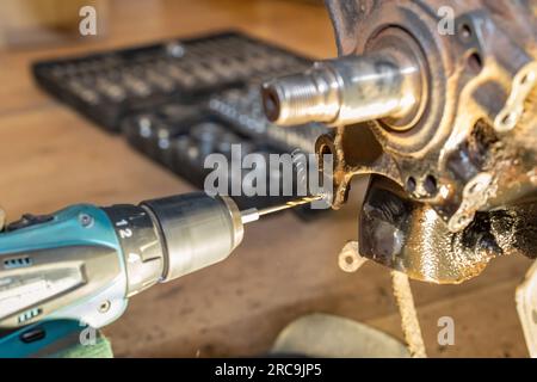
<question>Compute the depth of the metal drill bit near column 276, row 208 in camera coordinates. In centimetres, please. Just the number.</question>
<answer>79.8</answer>
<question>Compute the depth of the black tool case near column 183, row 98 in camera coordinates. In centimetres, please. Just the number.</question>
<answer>135.5</answer>
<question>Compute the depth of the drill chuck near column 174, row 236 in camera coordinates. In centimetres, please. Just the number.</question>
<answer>72.2</answer>
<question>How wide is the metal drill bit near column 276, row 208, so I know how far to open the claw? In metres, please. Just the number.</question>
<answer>0.004</answer>
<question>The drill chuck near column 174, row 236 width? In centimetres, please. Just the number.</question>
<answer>4.6</answer>
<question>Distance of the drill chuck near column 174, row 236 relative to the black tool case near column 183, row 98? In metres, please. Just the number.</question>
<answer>0.647</answer>
